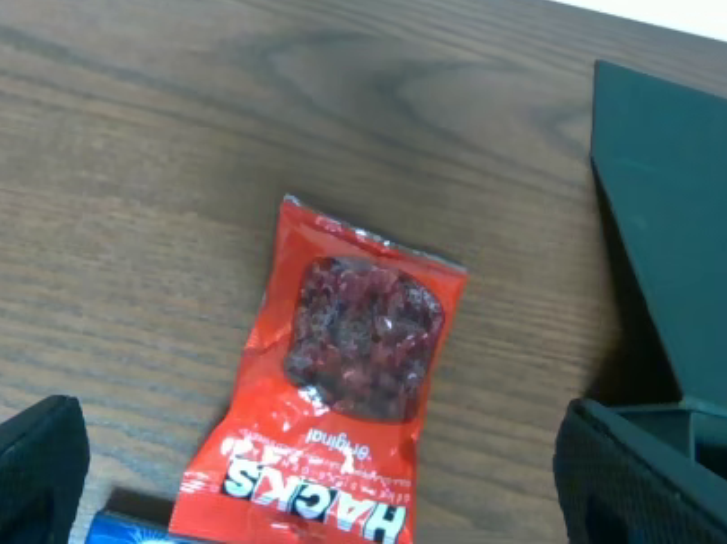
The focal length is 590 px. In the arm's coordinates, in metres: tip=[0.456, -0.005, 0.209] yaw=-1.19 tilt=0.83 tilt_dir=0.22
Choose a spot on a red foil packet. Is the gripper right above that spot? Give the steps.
Red foil packet: pixel (302, 469)
Spot straight below the gripper: (240, 433)
Offset right in the picture: about 0.030 m
Offset up in the picture: about -0.015 m
Picture right, in the arm's axes = (cos(yaw), sin(yaw)) = (cos(-1.19), sin(-1.19)) = (0.372, -0.928)
Picture up, in the arm's axes = (-sin(yaw), cos(yaw)) = (0.928, 0.372)
Move = offset right * picture right + offset up * picture up = 0.030 * (0.372, -0.928) + (-0.015) * (0.928, 0.372) = (-0.003, -0.033) m
New position = tip + move = (0.456, -0.005) + (-0.003, -0.033) = (0.453, -0.038) m
Distance to move = sqrt((-0.003)^2 + (-0.033)^2) = 0.033 m
Lined up (within 0.02 m)? 0.033 >= 0.02, so no
